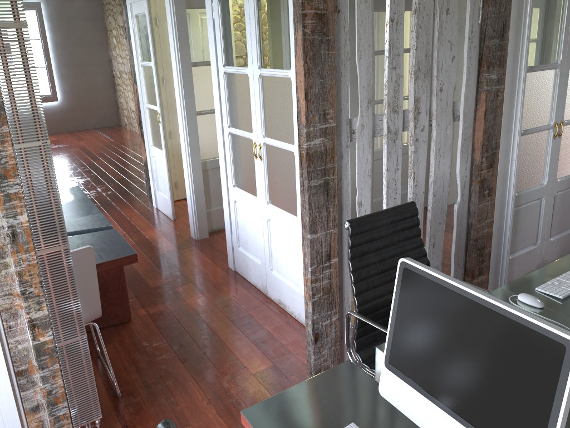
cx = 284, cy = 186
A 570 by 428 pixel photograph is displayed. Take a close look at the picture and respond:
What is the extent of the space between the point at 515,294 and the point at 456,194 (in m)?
3.37

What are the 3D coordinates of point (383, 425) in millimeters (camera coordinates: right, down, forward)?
(280, 680, 1404)

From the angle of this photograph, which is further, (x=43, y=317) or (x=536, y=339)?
(x=43, y=317)

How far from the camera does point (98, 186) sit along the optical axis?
6.56m

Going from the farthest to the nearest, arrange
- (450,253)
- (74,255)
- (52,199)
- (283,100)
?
(450,253), (283,100), (74,255), (52,199)

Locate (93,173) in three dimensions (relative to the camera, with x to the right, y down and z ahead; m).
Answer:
(-2.81, -0.20, 7.25)

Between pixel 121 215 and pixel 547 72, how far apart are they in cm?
428

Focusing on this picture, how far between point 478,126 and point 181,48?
2490 mm

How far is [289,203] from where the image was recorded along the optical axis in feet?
10.1

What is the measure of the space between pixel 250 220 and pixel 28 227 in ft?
6.34

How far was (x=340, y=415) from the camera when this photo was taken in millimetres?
1448

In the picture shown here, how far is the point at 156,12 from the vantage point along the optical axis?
5.19m

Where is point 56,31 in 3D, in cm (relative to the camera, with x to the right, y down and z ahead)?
(-476, -322, 1026)

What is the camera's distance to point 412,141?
2.71 metres

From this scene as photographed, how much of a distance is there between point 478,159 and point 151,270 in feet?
8.75

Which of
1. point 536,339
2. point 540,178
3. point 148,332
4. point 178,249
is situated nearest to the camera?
point 536,339

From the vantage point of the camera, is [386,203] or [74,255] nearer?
[74,255]

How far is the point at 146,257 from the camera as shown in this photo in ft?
14.2

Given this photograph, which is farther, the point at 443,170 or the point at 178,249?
the point at 178,249

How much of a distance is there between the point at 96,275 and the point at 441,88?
81.0 inches

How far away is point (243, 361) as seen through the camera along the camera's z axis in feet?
9.43

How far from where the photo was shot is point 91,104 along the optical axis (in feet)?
35.9

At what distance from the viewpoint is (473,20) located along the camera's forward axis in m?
2.75
